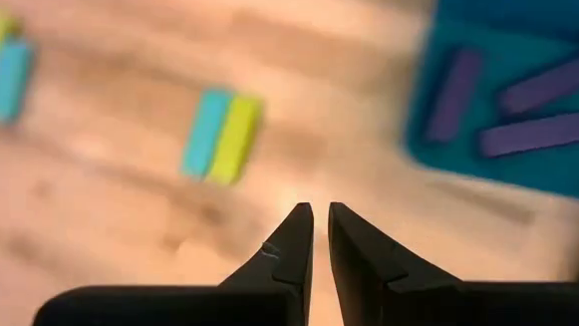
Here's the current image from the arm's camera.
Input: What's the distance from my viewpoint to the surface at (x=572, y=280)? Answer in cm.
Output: 25.3 centimeters.
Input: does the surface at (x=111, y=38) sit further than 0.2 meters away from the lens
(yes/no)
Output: Yes.
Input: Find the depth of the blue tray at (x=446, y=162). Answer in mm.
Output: 262 millimeters.
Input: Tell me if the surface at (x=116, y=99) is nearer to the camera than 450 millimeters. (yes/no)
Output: Yes.
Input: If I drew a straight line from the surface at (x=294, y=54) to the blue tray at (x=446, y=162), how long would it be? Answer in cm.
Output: 15.7 centimeters.
